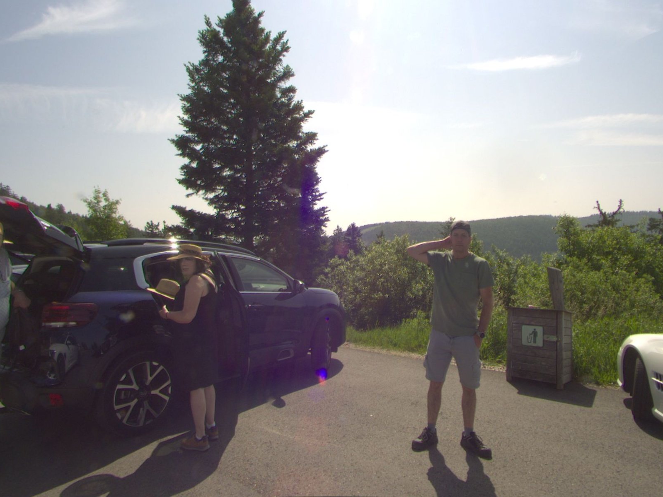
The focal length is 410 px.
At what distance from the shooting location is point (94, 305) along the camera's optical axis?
3213mm

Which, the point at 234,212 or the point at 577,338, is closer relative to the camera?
the point at 577,338

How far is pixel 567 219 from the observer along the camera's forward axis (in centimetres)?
1491

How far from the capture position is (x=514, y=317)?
5281mm

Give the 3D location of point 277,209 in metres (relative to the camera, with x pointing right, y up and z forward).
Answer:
(-1.88, 1.28, 14.00)

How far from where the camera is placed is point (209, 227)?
13.7m

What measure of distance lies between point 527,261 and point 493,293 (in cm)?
1874

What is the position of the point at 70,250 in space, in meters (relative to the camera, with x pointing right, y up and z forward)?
(-2.32, -0.02, 3.61)

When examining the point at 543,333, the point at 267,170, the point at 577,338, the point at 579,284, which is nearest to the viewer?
the point at 543,333

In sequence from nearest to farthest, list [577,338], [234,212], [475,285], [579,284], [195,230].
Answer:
1. [475,285]
2. [577,338]
3. [579,284]
4. [195,230]
5. [234,212]

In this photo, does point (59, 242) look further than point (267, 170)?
No

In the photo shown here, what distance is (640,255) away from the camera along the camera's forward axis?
46.5 feet

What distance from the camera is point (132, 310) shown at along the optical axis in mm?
3412

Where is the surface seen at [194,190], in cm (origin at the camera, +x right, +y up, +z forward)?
(-554, 226, 1651)

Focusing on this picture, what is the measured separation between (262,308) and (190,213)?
32.9 ft

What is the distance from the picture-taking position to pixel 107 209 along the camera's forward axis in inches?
698

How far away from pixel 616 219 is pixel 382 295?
1991 inches

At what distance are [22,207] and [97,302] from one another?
0.85 metres

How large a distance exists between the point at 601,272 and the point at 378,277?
975 centimetres

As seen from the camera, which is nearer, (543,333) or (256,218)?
(543,333)

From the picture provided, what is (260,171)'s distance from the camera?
16275mm

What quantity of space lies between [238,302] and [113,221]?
55.6 feet

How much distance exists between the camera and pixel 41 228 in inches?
124
